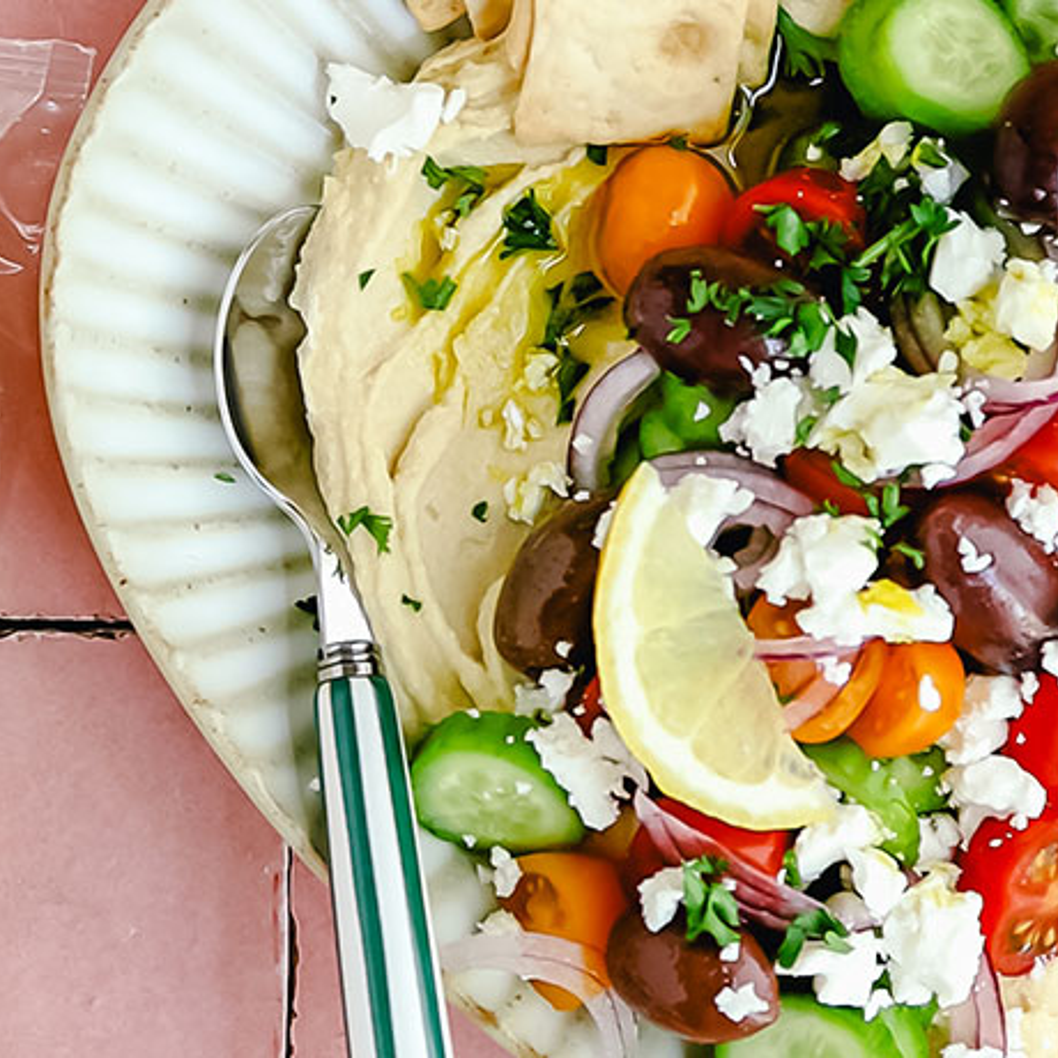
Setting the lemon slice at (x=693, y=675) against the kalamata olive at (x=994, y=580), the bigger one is the lemon slice.
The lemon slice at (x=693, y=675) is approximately two centimetres in width.
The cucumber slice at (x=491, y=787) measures three centimetres across.
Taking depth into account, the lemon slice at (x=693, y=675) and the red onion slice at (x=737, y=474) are three centimetres apart.
